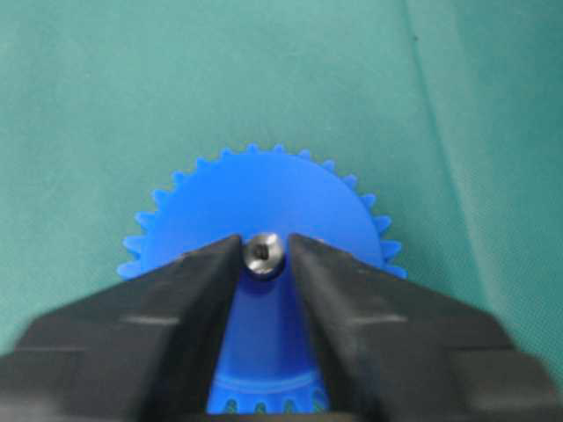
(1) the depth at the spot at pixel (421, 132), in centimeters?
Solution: about 21.1cm
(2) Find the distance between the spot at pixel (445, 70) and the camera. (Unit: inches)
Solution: about 8.7in
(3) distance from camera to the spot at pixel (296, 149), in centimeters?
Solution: about 20.5cm
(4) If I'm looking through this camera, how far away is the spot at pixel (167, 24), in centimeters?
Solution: about 22.1cm
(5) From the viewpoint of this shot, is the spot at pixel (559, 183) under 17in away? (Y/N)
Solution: Y
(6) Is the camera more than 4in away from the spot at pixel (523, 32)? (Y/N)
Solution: Y
